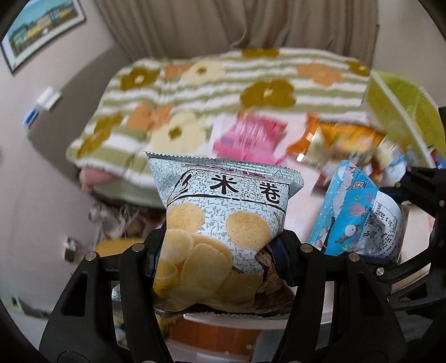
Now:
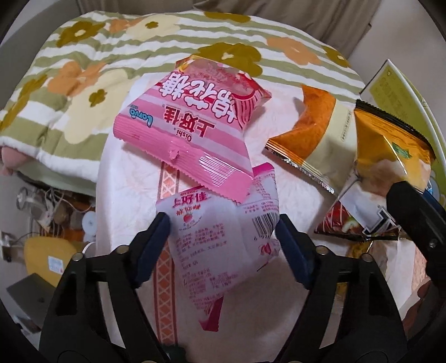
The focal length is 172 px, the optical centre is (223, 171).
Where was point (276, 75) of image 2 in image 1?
[307, 102]
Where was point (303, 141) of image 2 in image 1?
[302, 145]
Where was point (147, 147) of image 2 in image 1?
[231, 155]
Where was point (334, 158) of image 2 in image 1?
[319, 151]
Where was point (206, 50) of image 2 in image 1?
[250, 89]
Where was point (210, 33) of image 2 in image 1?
[250, 72]
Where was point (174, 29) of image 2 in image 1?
[221, 73]
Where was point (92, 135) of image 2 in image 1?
hidden
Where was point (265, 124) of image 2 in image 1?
[287, 141]
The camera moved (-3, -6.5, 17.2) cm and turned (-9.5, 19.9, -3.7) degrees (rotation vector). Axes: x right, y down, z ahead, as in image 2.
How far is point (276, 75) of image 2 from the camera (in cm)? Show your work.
Same point in image 1: (307, 102)
Lens distortion: too large to triangulate
Depth by eye ≈ 54.7 cm
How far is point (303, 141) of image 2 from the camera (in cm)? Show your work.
Same point in image 1: (302, 145)
Lens distortion: too large to triangulate
Depth by eye ≈ 14.8 cm
